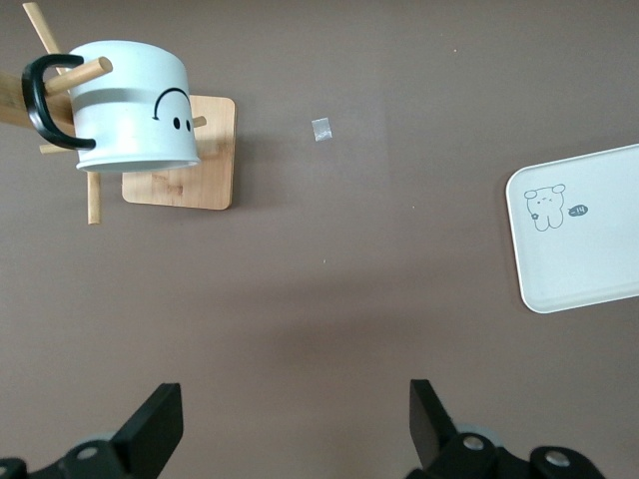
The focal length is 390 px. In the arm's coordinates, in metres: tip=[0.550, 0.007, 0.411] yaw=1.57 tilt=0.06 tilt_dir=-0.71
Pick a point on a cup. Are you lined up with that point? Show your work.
Cup: pixel (132, 112)
Spot straight below the gripper: (327, 248)
Offset right in the image ≈ -0.132 m
Offset up in the image ≈ 0.143 m
Image right, in the arm's axes = (cos(yaw), sin(yaw)) = (cos(1.57), sin(1.57)) = (0.001, 1.000)
Image up, in the arm's axes = (-sin(yaw), cos(yaw)) = (-1.000, 0.001)
Move = offset right × image right + offset up × image up = -0.132 × (0.001, 1.000) + 0.143 × (-1.000, 0.001) = (-0.143, -0.132) m
New position = tip + move = (0.550, 0.007) + (-0.143, -0.132) = (0.407, -0.125) m
Distance to move = √((-0.143)² + (-0.132)²) = 0.195 m
Lined up (within 0.02 m)? 0.195 ≥ 0.02, so no
